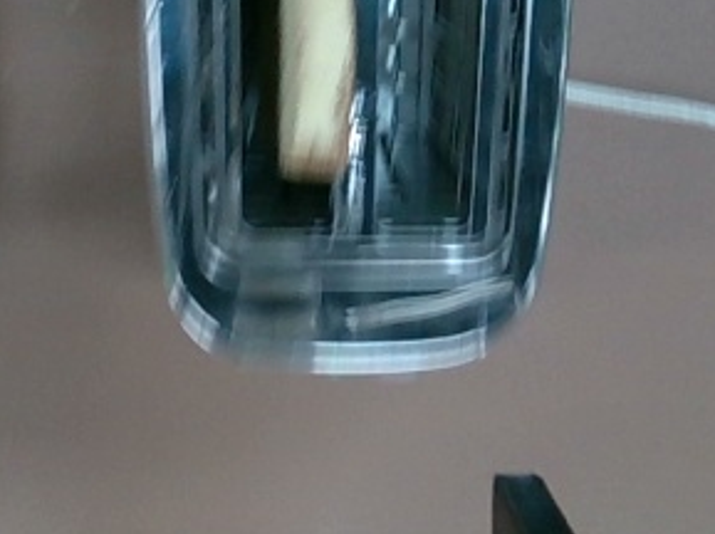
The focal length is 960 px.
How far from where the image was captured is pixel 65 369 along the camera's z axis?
583 mm

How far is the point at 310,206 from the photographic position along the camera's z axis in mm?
373

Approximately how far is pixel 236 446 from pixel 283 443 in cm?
2.9

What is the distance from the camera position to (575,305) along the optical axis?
1.944 feet

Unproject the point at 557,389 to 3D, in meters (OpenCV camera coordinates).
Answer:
(0.122, 0.073, 0.614)

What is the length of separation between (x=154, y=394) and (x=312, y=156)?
0.994 ft

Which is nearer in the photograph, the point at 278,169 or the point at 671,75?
the point at 278,169

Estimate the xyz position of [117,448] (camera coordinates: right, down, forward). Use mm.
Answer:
(-151, 113, 607)

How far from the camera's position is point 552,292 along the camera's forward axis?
0.588m

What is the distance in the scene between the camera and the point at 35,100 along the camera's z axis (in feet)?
1.694

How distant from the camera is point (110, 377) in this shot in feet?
1.928

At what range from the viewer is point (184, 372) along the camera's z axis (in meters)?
0.590

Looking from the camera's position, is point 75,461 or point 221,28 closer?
point 221,28

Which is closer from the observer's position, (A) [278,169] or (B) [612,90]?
(A) [278,169]

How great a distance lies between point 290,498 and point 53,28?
12.93 inches

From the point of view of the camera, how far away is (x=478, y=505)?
64.4 centimetres

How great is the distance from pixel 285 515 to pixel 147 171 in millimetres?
245

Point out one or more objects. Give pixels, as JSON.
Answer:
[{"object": "toaster", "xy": [357, 23]}]
